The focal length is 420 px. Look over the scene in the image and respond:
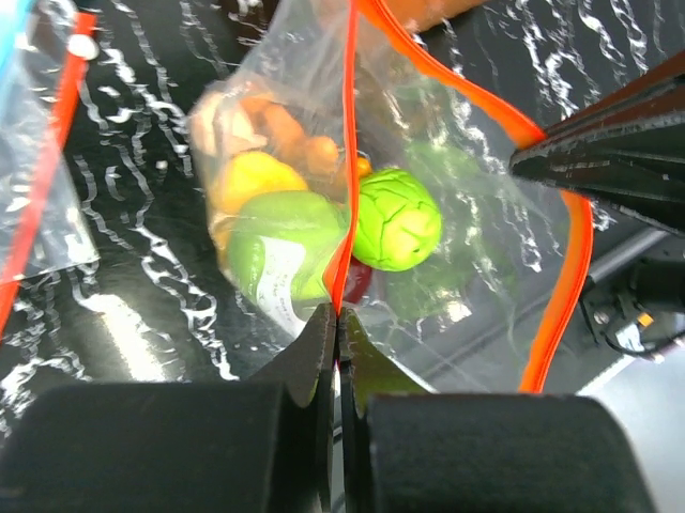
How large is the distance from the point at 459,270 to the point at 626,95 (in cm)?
29.9

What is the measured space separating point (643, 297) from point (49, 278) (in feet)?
2.026

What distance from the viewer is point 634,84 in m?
0.153

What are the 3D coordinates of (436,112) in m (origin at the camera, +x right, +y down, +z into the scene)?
(0.095, -0.152, 0.428)

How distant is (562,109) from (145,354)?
1.672ft

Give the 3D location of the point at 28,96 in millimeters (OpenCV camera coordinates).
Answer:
(-234, -122, 306)

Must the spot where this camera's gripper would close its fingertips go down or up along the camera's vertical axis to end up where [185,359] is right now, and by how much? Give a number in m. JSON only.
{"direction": "down", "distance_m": 0.066}

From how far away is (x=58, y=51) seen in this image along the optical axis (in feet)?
1.034

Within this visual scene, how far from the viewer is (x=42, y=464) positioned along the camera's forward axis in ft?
0.101

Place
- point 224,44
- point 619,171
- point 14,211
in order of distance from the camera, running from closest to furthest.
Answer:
point 619,171 → point 14,211 → point 224,44

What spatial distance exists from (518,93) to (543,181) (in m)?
0.332

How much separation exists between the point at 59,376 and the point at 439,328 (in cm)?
34.4

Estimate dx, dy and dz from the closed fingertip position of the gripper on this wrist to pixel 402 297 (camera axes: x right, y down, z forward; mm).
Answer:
(61, 18, 272)

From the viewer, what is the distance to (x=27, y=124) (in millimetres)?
307

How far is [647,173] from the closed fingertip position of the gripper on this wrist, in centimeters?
13.1

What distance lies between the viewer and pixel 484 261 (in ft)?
1.486

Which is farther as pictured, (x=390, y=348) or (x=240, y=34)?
(x=390, y=348)

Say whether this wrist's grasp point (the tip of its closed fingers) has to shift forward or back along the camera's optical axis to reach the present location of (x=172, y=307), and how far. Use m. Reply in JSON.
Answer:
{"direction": "forward", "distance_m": 0.202}

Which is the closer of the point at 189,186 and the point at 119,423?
the point at 119,423

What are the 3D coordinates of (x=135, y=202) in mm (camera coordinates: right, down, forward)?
(-170, -47, 339)

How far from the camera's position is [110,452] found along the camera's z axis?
3.1 centimetres

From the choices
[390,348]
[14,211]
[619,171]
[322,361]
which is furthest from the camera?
[390,348]

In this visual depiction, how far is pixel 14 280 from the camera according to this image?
313 millimetres

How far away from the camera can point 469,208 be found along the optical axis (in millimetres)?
443

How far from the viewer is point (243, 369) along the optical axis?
37.1cm

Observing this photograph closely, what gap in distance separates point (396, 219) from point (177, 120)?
0.216 m
